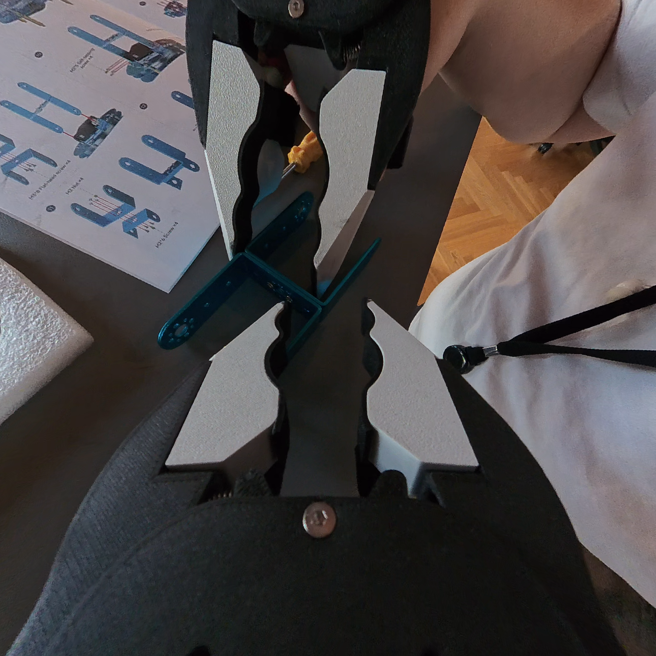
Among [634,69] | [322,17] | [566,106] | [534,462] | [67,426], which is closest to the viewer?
[534,462]

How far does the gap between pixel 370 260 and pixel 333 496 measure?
0.471 feet

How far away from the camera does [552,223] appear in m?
0.231

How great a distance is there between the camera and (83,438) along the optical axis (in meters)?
0.135

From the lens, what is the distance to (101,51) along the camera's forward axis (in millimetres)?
206

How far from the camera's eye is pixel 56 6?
213mm

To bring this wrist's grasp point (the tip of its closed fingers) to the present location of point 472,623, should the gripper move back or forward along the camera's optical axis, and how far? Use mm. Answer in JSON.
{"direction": "back", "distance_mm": 114}

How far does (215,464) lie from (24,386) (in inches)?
5.29

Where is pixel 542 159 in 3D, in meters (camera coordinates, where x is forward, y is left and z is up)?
(2.033, -1.581, 1.248)

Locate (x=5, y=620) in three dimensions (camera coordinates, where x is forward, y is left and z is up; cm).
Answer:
(11.1, 13.0, -11.8)

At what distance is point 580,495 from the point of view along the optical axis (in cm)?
17.4

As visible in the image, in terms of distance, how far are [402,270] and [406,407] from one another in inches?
5.18

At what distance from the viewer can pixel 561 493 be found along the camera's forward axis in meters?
0.183

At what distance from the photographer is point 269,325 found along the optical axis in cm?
11.2

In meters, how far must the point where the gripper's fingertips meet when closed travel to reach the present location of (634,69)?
0.300

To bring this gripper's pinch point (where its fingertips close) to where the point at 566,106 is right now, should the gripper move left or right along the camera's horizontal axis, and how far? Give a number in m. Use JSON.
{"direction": "right", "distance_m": 0.213}

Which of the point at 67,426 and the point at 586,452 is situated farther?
the point at 586,452

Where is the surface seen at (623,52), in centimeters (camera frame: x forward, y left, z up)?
(21.0, -22.6, 21.1)

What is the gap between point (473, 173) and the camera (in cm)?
189.5

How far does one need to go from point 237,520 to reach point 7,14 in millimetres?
383

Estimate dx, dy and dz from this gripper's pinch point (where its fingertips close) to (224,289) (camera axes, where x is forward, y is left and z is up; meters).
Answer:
(0.005, 0.058, 0.008)

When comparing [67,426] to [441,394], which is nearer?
[441,394]

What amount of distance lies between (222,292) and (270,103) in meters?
0.094

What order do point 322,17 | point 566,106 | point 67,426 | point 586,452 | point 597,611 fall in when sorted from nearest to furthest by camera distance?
point 597,611 → point 322,17 → point 67,426 → point 586,452 → point 566,106

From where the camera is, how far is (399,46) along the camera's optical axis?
0.332 ft

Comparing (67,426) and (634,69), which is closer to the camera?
(67,426)

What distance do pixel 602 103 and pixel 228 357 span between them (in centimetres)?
36.5
